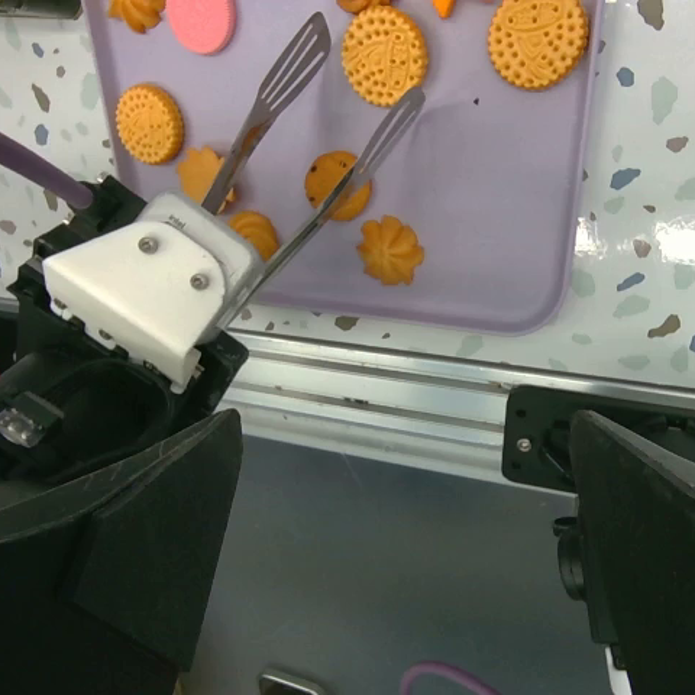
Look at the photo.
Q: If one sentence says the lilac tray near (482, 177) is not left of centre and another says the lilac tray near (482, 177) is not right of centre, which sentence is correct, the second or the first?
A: the first
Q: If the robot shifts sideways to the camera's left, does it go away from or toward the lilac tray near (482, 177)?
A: away from
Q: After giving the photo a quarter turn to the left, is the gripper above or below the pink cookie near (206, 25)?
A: above
